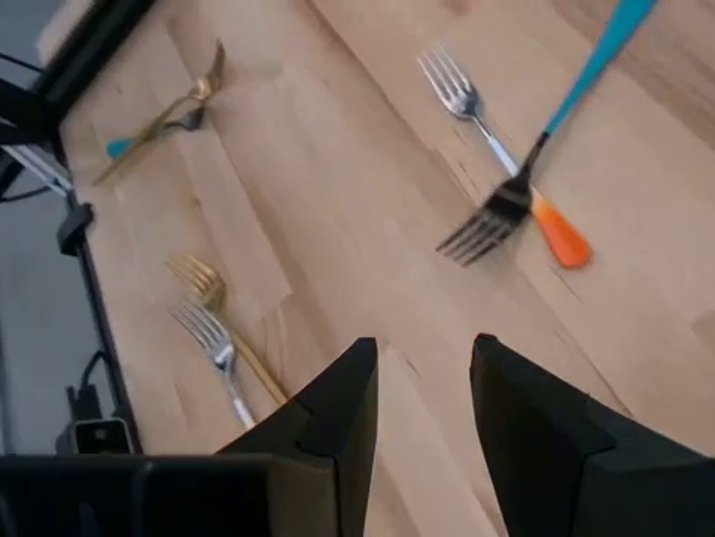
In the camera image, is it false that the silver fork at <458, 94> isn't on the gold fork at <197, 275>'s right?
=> yes
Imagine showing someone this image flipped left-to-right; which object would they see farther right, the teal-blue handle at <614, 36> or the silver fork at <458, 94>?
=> the silver fork
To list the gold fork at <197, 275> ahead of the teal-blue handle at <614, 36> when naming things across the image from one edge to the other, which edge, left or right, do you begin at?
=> left
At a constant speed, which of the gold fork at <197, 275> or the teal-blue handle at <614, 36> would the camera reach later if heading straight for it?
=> the gold fork
